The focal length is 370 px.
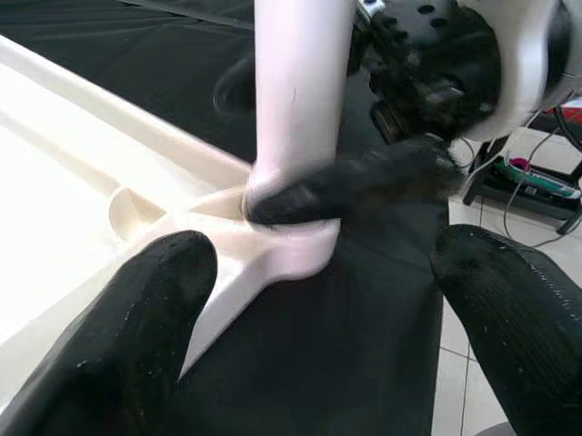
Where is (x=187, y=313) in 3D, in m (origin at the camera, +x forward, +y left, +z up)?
(0.080, 0.023, -0.021)

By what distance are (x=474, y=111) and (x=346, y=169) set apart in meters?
0.054

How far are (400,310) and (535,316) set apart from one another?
13.4 cm

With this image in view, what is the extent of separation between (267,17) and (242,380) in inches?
5.90

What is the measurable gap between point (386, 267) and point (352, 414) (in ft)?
0.267

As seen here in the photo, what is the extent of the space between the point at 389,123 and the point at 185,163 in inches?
5.29

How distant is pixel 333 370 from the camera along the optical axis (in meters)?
0.170

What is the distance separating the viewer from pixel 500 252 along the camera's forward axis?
3.01 inches

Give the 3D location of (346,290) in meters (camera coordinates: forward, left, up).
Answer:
(0.199, -0.027, -0.039)

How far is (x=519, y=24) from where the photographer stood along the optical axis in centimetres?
12.1

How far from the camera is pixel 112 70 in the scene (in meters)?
0.339

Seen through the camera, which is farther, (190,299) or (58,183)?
(58,183)

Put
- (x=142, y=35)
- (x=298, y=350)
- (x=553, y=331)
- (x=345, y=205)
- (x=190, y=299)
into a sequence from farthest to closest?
(x=142, y=35), (x=298, y=350), (x=345, y=205), (x=190, y=299), (x=553, y=331)

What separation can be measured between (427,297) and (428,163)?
105 mm

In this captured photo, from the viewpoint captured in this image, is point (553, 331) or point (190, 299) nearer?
point (553, 331)

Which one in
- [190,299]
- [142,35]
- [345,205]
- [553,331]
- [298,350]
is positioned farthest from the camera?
[142,35]

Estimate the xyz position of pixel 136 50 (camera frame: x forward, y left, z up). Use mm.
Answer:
(375, 160, 170)

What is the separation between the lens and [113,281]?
0.071 meters

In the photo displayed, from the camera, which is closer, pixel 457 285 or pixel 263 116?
pixel 457 285

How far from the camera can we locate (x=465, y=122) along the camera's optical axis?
13.8cm

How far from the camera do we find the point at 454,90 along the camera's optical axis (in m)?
0.130

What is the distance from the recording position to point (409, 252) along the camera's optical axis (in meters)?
0.219

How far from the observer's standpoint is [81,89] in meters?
0.252
